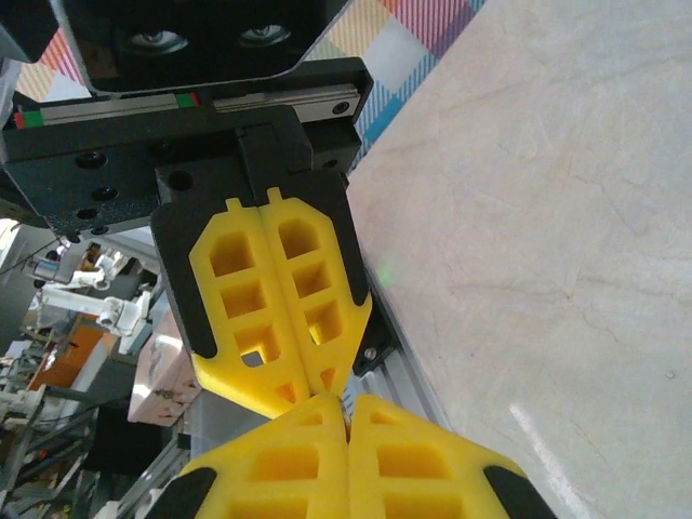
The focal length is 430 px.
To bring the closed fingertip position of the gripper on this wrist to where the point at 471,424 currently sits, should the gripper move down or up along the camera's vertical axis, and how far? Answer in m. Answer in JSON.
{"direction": "down", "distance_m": 0.107}

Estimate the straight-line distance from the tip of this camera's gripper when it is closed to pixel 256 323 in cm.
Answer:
3.3

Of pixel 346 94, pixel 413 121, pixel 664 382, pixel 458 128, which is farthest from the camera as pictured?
pixel 413 121

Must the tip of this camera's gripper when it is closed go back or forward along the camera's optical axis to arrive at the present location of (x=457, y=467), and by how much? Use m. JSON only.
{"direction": "back", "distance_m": 0.029}

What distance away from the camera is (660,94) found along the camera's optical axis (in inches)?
13.82

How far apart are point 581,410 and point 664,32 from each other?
33.3 cm

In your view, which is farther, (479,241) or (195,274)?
(479,241)

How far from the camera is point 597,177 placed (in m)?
0.37

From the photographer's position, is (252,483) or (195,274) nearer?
(252,483)

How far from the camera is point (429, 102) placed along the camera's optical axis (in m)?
0.62

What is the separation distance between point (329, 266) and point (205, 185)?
3.8cm

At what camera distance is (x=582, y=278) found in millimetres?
342

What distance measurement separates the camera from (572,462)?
0.30 metres

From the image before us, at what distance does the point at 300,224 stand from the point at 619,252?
0.31 meters

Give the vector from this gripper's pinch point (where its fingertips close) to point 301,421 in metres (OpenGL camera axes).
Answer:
(-0.009, 0.005, 0.013)

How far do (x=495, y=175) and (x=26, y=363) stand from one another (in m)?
3.94

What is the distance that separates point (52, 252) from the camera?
87.2cm

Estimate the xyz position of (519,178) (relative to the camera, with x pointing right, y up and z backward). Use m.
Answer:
(0.183, 0.084, -0.433)

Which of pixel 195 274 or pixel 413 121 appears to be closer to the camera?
pixel 195 274

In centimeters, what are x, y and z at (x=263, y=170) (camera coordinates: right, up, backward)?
(-2.0, 2.4, -11.0)

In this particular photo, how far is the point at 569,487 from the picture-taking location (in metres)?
0.29

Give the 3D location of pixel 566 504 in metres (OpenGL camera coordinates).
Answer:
(0.155, -0.168, -0.290)

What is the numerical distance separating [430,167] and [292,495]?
533 millimetres

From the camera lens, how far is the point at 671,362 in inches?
10.82

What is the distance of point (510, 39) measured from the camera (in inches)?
20.79

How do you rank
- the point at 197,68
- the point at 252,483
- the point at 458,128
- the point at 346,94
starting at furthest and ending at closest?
the point at 458,128, the point at 346,94, the point at 197,68, the point at 252,483
